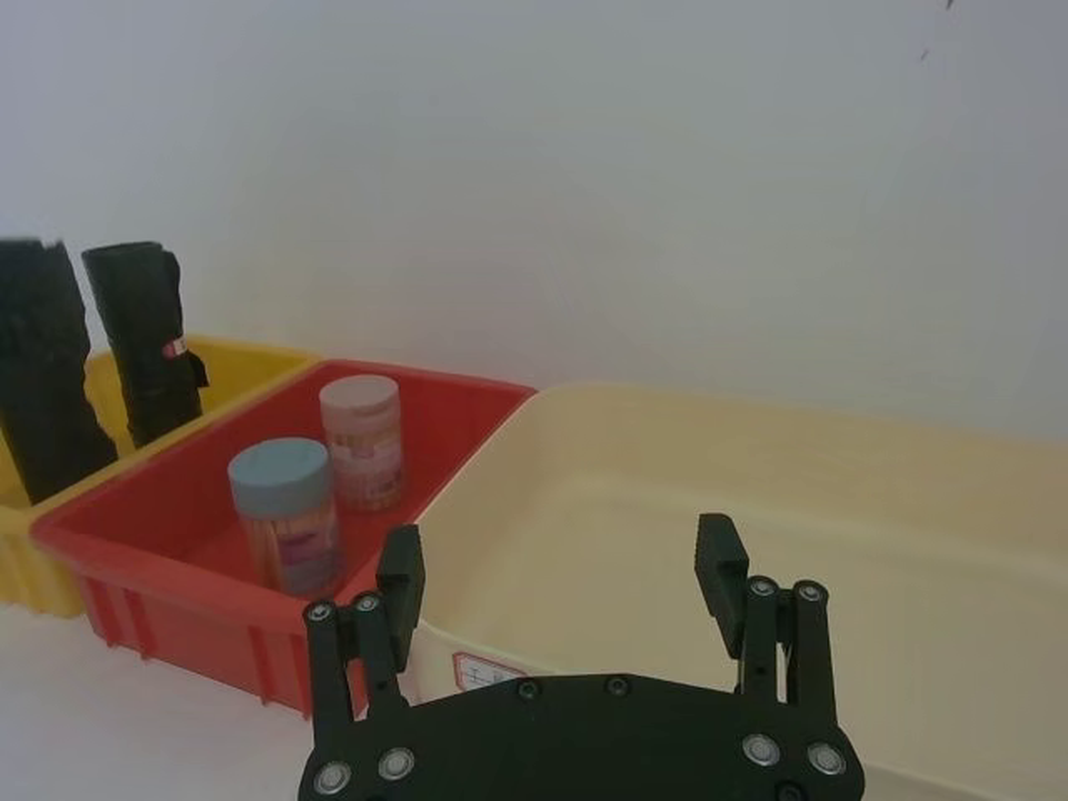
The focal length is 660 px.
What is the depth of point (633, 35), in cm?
41.2
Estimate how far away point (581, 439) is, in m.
0.450
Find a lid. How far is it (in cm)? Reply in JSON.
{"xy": [279, 476], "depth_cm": 32.2}
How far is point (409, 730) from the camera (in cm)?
10.6
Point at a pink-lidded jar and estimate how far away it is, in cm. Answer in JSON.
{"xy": [361, 404], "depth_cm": 39.9}
